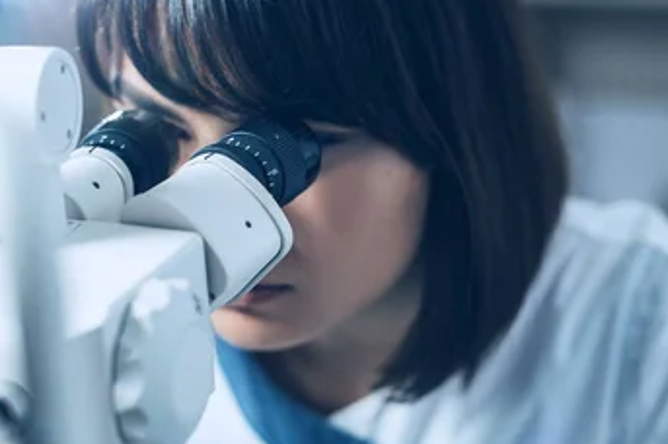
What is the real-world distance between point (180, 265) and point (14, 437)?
0.50 ft

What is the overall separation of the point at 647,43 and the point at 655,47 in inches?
0.7

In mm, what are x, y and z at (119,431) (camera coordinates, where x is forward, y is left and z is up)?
(497, 82, -80)

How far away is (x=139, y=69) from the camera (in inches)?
33.3

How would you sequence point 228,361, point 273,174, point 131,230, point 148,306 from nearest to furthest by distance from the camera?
point 148,306, point 131,230, point 273,174, point 228,361

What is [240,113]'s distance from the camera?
823mm

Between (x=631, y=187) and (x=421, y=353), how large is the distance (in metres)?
2.50

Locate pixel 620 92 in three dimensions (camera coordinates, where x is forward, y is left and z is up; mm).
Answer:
(2821, -617, 279)

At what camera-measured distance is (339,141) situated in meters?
0.86

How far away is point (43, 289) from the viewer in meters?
0.35

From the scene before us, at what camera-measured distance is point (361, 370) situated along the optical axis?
1025mm

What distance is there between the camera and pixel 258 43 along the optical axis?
2.68ft

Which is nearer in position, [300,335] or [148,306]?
[148,306]

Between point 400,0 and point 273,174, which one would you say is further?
point 400,0

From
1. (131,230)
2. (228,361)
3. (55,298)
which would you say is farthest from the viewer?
(228,361)

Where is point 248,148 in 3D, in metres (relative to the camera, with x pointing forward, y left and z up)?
(0.70, 0.05, 0.04)

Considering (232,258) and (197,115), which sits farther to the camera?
(197,115)

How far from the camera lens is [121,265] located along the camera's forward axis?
53 centimetres

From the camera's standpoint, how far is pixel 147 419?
0.50 metres

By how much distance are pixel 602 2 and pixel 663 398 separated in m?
1.77

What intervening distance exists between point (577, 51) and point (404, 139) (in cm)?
200

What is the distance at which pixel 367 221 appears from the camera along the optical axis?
0.89 m

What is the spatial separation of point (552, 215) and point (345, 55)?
0.87 feet
